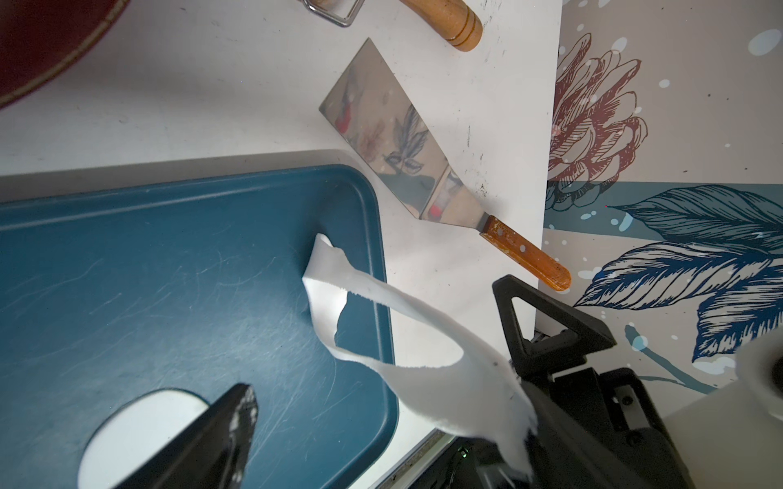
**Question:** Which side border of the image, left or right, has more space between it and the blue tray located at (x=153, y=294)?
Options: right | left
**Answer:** right

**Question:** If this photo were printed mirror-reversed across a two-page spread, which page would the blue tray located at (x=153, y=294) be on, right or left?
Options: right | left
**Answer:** right

